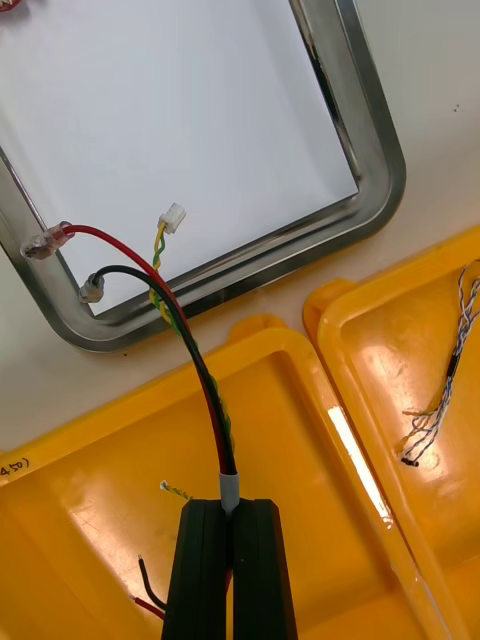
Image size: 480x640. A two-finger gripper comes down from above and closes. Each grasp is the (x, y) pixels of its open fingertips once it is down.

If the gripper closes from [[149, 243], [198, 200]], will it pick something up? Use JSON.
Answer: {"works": false, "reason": "blocked"}

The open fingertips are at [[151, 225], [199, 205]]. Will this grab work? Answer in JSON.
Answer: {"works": false, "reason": "blocked"}

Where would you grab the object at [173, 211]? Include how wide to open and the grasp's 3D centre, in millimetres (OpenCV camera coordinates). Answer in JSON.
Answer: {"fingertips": [[151, 203], [193, 234]], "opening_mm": 34, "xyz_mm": [-40, -69, 272]}

